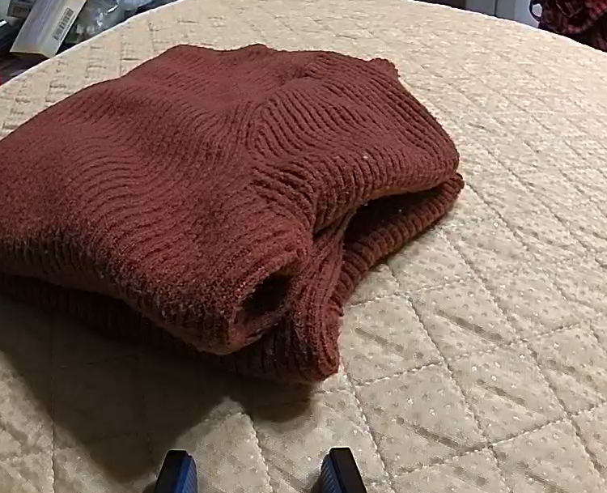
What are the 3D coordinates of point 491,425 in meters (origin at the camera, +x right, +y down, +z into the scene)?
(0.053, 0.047, 0.125)

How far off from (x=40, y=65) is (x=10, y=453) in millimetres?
388

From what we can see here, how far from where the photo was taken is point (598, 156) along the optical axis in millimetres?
250

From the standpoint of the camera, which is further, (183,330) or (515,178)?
(515,178)

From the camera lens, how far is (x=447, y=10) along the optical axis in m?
0.50

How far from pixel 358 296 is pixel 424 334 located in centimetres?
2.6

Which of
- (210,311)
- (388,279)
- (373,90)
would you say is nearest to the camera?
(210,311)

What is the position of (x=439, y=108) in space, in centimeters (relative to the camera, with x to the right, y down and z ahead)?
(8.0, -8.3, 28.2)

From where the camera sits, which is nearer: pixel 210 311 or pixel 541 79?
pixel 210 311

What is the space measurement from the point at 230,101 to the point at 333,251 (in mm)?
90

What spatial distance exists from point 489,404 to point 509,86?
266 mm

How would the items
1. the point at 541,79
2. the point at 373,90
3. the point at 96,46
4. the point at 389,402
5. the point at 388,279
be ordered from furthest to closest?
the point at 96,46
the point at 541,79
the point at 373,90
the point at 388,279
the point at 389,402

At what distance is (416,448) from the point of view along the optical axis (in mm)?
121

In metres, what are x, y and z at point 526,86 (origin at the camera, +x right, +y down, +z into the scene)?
(0.162, -0.123, 0.327)

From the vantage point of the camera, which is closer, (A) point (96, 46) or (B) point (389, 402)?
(B) point (389, 402)

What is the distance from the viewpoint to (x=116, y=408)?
0.430ft

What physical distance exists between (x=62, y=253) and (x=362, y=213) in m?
0.10

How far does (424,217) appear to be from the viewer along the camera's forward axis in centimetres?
18.0

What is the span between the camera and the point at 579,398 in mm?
131

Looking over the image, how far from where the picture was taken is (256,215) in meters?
0.12

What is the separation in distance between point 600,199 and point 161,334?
210 mm

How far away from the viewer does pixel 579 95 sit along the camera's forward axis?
326mm

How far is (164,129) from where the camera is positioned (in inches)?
6.81
